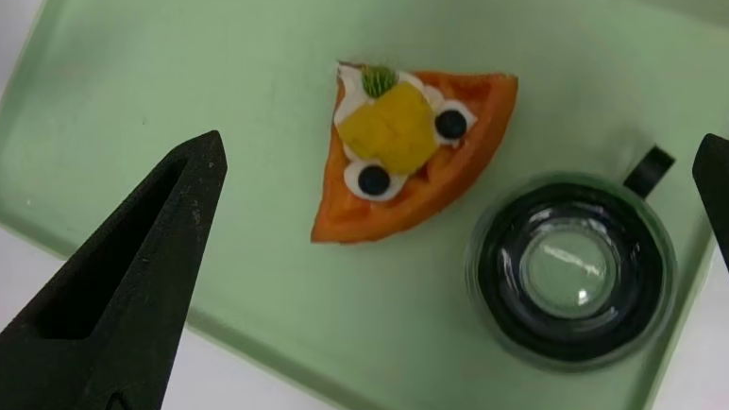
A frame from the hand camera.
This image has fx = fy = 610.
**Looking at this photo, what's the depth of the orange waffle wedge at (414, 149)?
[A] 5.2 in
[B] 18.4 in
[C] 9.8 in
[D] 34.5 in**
C

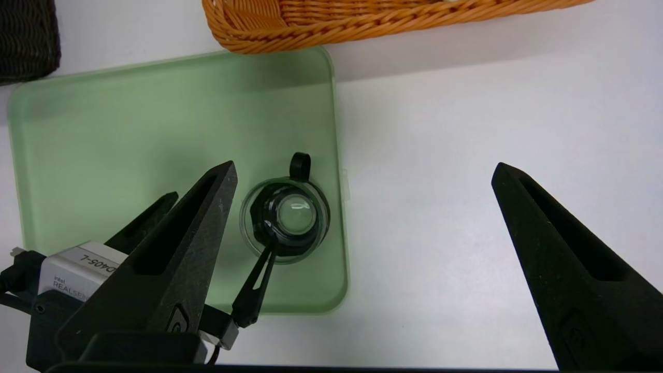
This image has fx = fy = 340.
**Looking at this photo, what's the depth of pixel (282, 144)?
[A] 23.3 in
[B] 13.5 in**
B

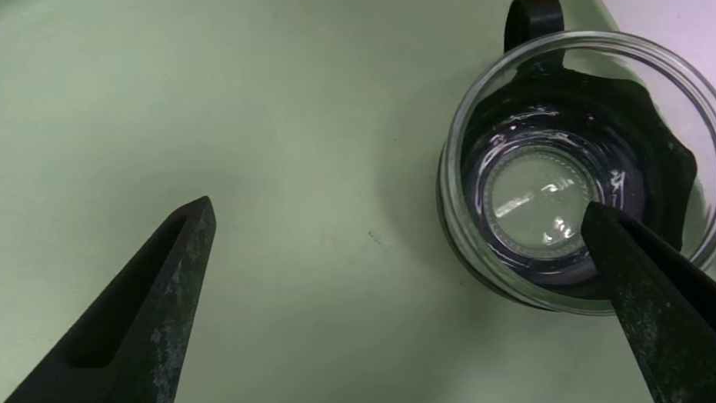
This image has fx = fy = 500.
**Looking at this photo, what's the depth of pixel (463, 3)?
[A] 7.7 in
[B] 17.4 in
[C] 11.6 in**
A

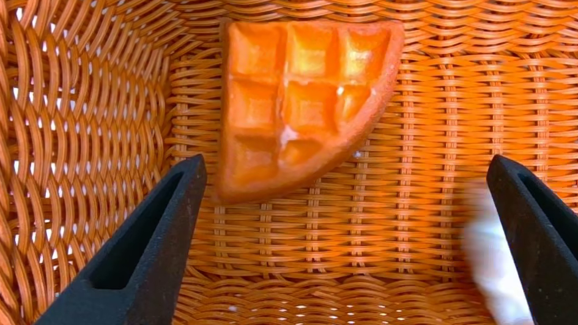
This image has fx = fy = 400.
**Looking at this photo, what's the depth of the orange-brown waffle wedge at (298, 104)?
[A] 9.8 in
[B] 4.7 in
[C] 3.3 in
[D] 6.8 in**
D

